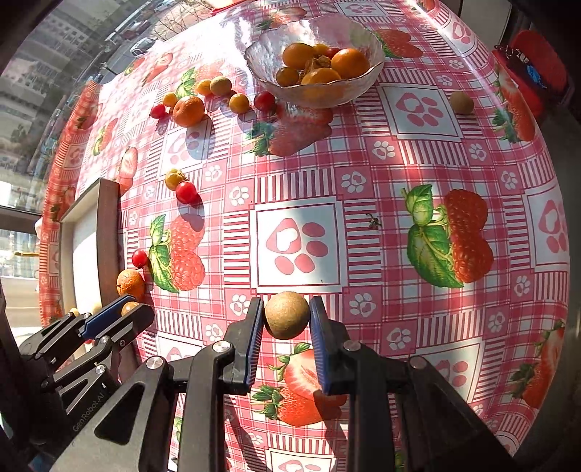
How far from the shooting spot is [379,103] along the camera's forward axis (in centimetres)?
16.1

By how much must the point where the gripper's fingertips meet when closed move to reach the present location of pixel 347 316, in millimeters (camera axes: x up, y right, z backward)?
(-14, 45, -27)

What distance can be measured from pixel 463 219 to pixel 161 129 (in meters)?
0.349

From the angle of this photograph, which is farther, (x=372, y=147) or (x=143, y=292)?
(x=143, y=292)

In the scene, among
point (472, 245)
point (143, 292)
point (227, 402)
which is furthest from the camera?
point (143, 292)

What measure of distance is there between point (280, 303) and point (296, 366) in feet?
0.285

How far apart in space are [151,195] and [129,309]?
0.140m

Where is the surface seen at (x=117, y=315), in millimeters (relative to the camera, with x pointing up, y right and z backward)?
(-58, -143, -145)

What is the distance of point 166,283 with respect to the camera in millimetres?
205

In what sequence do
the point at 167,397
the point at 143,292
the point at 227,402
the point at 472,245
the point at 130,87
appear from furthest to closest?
the point at 130,87, the point at 143,292, the point at 227,402, the point at 472,245, the point at 167,397

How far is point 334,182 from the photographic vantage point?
16.7 centimetres

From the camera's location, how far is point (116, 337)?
0.376 feet

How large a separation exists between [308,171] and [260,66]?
119 mm

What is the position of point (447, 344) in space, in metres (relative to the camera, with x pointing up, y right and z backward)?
(-0.077, 0.128, -0.130)

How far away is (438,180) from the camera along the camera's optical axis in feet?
0.468

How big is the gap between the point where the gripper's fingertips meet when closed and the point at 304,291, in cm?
4.0

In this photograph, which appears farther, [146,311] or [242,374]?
[146,311]

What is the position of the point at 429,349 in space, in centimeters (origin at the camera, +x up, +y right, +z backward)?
(-7.9, 11.3, -13.4)

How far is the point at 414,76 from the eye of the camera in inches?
5.93

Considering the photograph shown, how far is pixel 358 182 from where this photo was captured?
16.2 centimetres

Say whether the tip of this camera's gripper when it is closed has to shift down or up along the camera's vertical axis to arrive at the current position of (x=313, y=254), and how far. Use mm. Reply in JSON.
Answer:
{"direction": "up", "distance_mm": 32}

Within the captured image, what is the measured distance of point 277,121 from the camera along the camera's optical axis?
186mm

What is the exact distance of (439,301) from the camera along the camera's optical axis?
13.6cm

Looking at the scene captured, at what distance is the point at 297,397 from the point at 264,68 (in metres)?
0.304

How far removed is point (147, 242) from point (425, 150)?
0.954ft

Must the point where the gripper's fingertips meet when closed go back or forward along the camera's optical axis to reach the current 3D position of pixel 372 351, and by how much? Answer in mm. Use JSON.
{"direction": "back", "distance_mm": 56}

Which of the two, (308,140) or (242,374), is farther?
(308,140)
